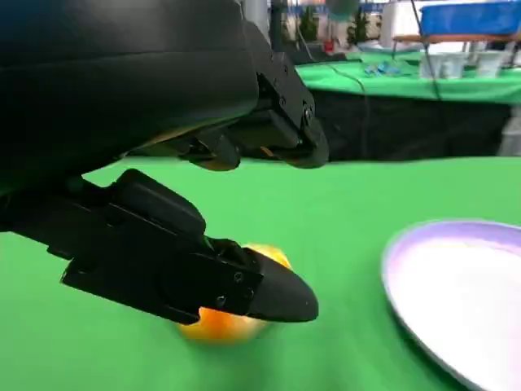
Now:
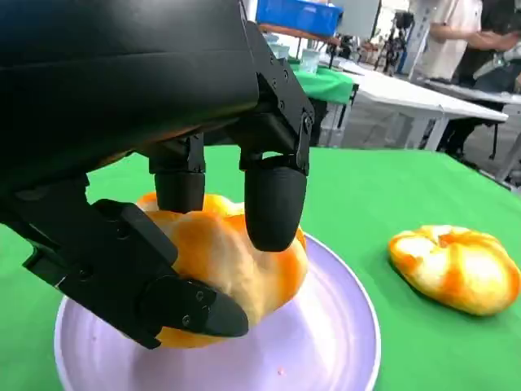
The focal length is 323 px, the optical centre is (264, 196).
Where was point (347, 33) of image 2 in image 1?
out of view
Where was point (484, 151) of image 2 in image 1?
out of view
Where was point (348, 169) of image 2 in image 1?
out of view
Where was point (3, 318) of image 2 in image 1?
[330, 301]
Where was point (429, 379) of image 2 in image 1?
out of view
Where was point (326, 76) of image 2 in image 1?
[511, 77]
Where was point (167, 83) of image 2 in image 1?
on the gripper
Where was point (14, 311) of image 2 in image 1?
[334, 297]
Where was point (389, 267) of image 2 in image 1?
out of view
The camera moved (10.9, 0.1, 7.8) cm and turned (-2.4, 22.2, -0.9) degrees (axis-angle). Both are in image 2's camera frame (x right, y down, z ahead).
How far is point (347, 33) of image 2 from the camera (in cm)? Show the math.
In image 1: out of view, so can't triangulate
Depth ≈ 107.2 cm
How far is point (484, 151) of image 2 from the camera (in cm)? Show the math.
In image 1: out of view, so can't triangulate
Depth ≈ 305.1 cm
